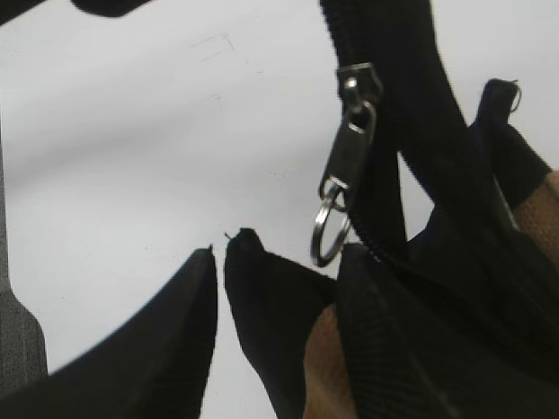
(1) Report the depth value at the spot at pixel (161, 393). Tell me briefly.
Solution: Approximately 6.5cm.
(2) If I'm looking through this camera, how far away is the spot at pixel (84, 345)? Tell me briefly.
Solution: 32.6cm, roughly.
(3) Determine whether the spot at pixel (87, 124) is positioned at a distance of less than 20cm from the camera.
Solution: no
